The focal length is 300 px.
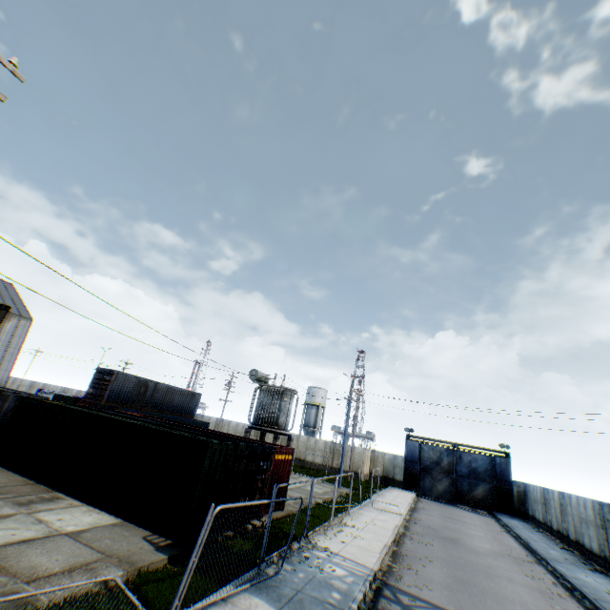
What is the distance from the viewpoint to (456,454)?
118 ft

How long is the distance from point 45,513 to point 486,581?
53.9 ft

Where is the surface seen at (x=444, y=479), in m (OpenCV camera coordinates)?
(16.14, 20.21, 35.25)

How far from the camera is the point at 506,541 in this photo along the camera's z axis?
20062mm

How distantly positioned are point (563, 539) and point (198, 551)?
28.8 meters

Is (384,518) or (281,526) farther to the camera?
(384,518)

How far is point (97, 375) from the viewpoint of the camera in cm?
2817

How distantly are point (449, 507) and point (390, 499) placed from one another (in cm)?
860

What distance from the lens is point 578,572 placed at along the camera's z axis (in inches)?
607

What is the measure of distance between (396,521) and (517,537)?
11149 mm

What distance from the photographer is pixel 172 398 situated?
33.5 m

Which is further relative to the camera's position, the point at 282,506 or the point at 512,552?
the point at 512,552

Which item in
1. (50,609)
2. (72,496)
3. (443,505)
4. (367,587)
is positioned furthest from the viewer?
(443,505)

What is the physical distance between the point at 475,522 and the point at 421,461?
40.0ft

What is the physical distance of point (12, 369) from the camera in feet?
129

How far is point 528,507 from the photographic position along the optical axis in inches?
1203

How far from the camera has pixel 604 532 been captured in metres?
16.9

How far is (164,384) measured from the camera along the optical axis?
3250 centimetres

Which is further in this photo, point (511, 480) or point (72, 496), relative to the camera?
point (511, 480)

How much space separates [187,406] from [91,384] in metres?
10.6

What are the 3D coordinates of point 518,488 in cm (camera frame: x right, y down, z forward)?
(2289, 1963, 3262)

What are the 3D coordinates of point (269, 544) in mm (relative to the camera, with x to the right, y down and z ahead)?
(-1302, 8731, 11109)

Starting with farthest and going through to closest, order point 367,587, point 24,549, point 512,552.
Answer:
point 512,552, point 367,587, point 24,549
